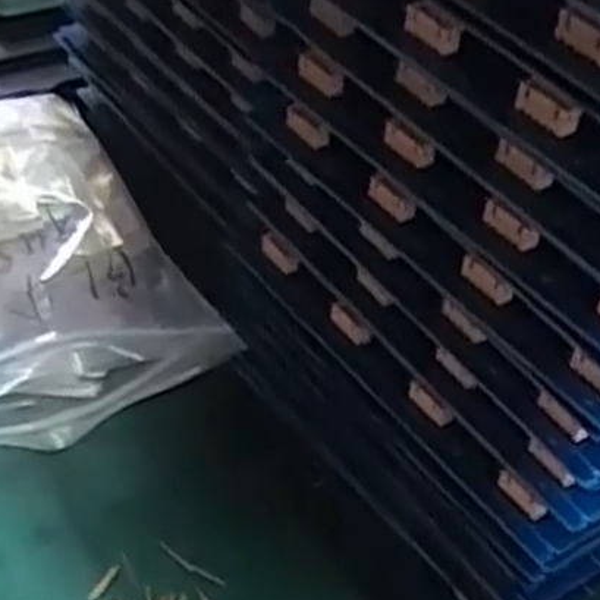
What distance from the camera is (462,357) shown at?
1.100 feet

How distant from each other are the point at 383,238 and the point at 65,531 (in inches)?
6.49

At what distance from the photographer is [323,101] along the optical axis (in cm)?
34.8

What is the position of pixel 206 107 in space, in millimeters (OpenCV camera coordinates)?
(-39, -80, 472)

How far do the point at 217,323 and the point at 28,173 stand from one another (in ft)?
0.384

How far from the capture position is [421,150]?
1.041 feet

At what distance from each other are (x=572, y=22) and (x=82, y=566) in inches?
10.09

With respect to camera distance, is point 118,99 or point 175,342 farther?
point 118,99

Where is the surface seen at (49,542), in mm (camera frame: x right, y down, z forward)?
(-91, 88, 408)

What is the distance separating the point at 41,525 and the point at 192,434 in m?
0.106

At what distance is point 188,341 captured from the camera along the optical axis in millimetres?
451

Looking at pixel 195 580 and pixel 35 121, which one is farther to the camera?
pixel 35 121

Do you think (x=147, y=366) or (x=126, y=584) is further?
(x=147, y=366)

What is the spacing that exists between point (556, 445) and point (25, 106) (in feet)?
1.178

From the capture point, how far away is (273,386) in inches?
17.82

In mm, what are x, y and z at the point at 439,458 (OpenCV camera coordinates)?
(44, 50, 355)

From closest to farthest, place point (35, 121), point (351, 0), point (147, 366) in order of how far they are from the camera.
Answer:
point (351, 0), point (147, 366), point (35, 121)

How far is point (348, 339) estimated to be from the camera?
382 mm

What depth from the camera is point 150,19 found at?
19.62 inches

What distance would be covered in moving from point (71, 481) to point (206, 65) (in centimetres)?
17.4

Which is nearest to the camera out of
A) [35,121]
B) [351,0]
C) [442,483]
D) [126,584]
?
[351,0]

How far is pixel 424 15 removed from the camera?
29.1 centimetres

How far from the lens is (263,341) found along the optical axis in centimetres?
44.0
